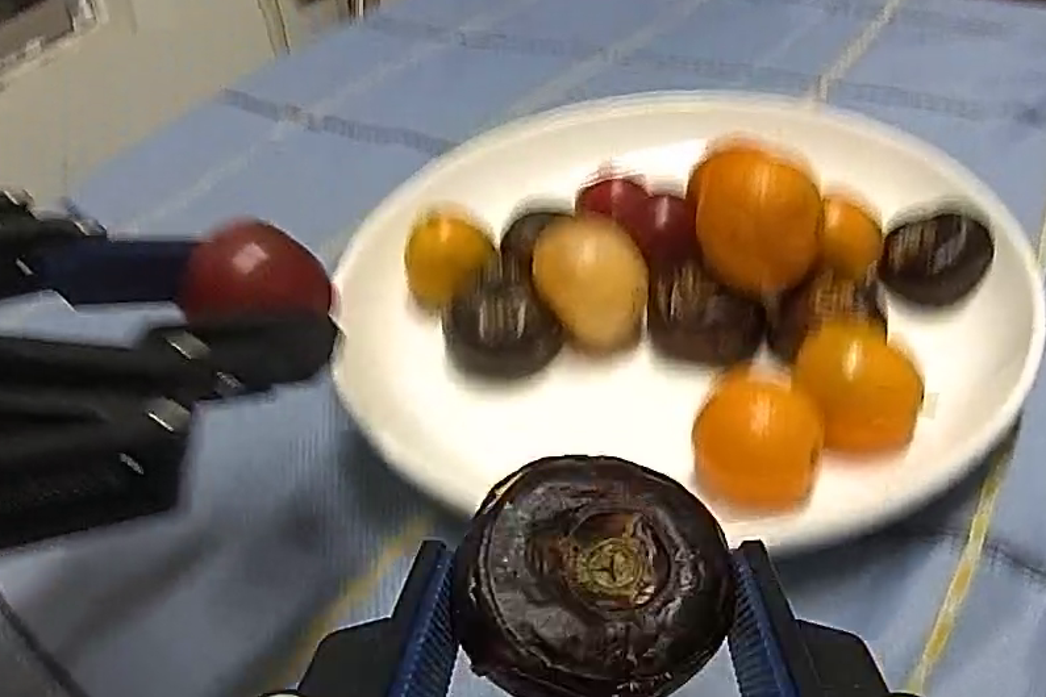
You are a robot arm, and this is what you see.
(1) Where should a text box go to avoid covering the large orange located at (755, 200), right or left?
Solution: left
(2) Counting items across the picture from one side, which side, right or left, should you count from for the dark round fruit located at (594, 592) to be counted after the large orange located at (755, 200)?
Solution: right
(3) To stretch a string straight from the camera to one object, which needs the longer string, the dark round fruit located at (594, 592) or the large orange located at (755, 200)?
Solution: the large orange
